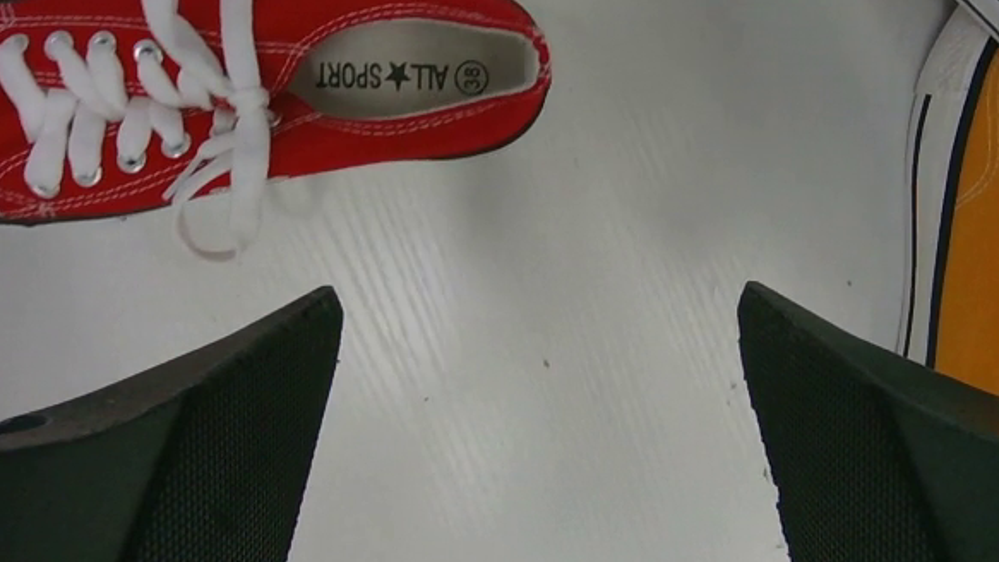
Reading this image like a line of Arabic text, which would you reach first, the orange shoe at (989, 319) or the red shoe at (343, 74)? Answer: the orange shoe
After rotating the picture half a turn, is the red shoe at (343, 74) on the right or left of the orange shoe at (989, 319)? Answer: right
